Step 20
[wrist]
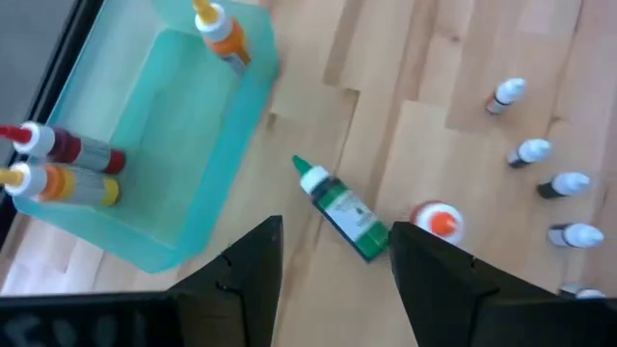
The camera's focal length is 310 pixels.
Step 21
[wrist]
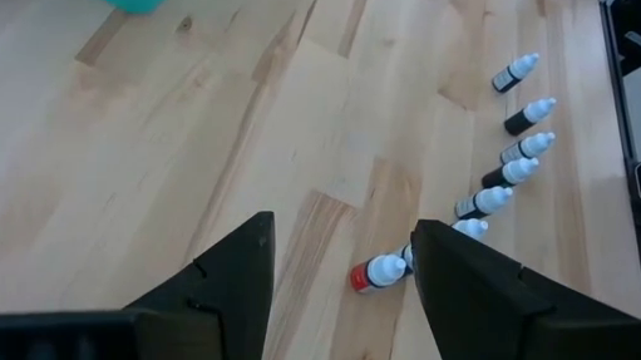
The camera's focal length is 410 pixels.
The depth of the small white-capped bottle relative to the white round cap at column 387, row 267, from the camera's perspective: farther.
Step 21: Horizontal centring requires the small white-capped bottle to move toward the left.
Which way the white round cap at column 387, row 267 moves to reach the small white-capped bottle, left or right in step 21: right.
